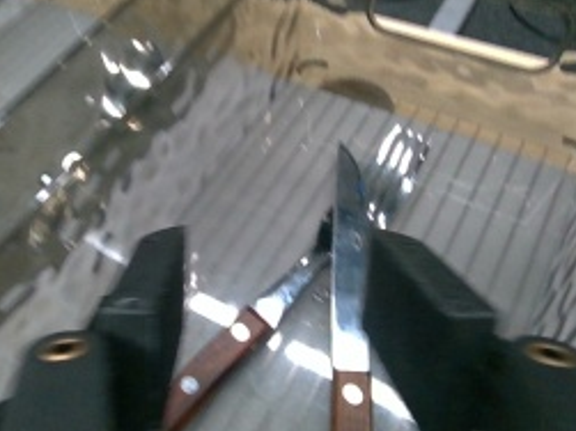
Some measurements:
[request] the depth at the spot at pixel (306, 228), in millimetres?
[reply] About 224 mm.
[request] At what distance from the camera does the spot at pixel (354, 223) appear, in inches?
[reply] About 8.3 in.
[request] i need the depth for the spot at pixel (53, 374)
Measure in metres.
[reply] About 0.059 m.
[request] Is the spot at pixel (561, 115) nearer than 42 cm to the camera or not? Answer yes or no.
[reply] Yes.
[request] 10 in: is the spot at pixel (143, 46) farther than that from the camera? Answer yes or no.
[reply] No.
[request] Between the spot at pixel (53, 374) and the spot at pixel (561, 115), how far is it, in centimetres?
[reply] About 24.2 cm.
